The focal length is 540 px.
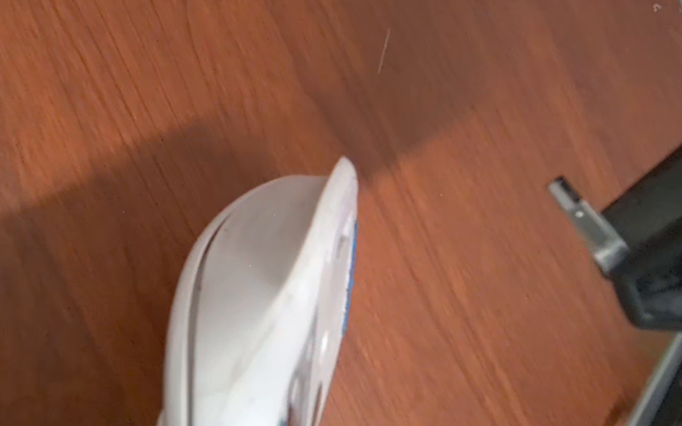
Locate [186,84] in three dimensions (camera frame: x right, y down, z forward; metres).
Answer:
(-0.051, -0.039, 0.168)

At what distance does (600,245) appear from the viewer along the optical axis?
5.23 inches

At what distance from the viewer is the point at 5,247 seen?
0.403 ft

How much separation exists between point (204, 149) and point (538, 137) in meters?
0.20

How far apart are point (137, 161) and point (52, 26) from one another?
0.143ft

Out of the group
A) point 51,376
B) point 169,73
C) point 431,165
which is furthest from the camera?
point 431,165

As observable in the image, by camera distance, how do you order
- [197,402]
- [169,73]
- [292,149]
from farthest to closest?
[292,149] → [169,73] → [197,402]

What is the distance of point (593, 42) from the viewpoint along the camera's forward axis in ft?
1.22

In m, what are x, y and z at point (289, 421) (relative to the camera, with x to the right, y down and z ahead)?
(-0.010, 0.033, 0.094)

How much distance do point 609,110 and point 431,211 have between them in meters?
0.19

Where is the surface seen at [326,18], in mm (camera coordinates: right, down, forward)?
(-8, -73, 218)

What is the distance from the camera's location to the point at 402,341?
21.0 cm

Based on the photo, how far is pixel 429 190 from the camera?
0.24 m

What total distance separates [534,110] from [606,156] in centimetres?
6.9

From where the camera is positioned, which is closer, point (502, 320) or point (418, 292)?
point (418, 292)

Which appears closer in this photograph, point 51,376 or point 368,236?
point 51,376

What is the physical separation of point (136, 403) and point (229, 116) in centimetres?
8.9

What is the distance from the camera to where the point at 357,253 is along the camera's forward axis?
204 mm

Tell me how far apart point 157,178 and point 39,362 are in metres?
0.06

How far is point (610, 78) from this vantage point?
375 millimetres

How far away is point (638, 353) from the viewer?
1.055ft

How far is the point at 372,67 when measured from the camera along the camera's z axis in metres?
0.23
